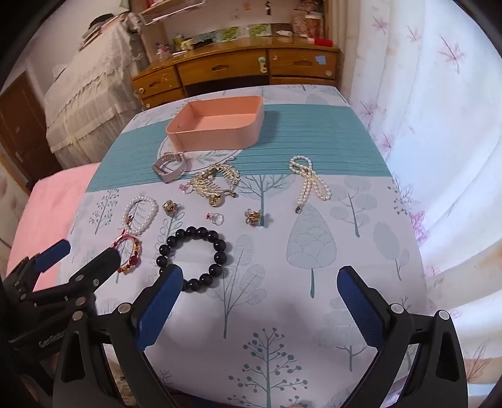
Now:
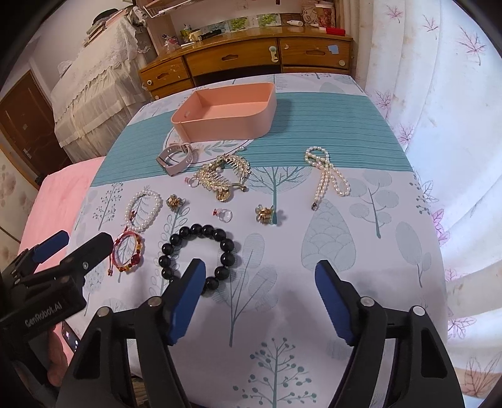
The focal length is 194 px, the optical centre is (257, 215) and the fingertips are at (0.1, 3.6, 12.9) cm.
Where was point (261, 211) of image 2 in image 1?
[250, 214]
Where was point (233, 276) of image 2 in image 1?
[225, 273]
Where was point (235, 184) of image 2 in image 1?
[226, 191]
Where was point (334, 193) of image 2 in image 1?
[316, 197]
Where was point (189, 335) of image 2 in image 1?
[183, 329]
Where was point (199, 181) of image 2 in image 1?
[193, 188]
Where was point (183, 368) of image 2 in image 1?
[178, 361]
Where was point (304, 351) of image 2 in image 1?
[292, 340]
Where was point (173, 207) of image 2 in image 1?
[168, 211]
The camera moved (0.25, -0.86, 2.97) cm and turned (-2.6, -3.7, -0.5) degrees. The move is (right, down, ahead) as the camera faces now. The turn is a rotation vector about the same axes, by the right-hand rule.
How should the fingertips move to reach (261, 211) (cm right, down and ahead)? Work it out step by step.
Match in image 1: (250, 214)
Lens distortion: small
Without the rotation = (250, 214) rotated by (2.6, 3.7, 0.5) degrees = (263, 205)
Parallax in y = 205 - 211 = -6 px, too small to triangulate
Estimated depth ≈ 26.2 cm
Right of the camera = (x - centre x) · depth / focal length = (261 - 257) · 26.2 / 194 = 0.5 cm
Down from the camera = (y - centre y) · depth / focal length = (211 - 215) · 26.2 / 194 = -0.5 cm
From the fingertips = (right, down, depth) - fingertips = (0.5, -0.5, 26.2) - (0.1, 3.6, 12.9) = (0.4, -4.1, 13.3) cm
If I closed now, would that point be between the fingertips? no
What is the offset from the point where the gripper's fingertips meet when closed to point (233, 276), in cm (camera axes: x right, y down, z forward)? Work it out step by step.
Match in image 1: (225, 273)
Lens distortion: small
Without the rotation = (225, 273) rotated by (2.6, 3.7, 0.5) degrees = (238, 263)
Parallax in y = 263 - 276 = -13 px
Pixels from centre = 263 - 215 = 48 px
Depth = (focal length · move down - pixels from centre · move ahead) / parallax = (194 · (-0.86) - 48 · 2.97) / (-13) = (-166.84 - 142.56) / (-13) = -309.4 / (-13) = 23.8 cm
Right of the camera ≈ -3.2 cm
Down from the camera ≈ 7.8 cm
From the fingertips = (right, down, depth) - fingertips = (-3.2, 7.8, 23.8) - (0.1, 3.6, 12.9) = (-3.3, 4.2, 10.9) cm
If I closed now, would that point be between the fingertips? no
